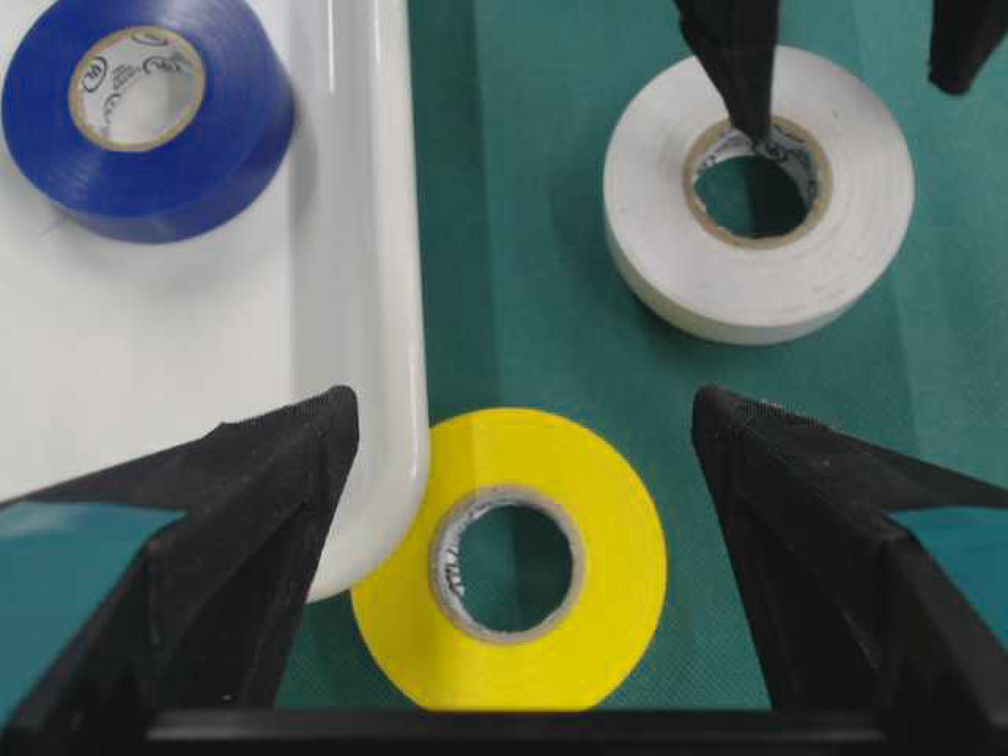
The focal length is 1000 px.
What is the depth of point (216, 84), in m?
0.264
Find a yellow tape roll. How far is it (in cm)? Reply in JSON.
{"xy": [449, 662], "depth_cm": 22.6}
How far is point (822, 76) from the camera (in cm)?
25.4
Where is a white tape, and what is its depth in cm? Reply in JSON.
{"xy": [718, 284], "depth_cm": 24.3}
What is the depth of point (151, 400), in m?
0.266
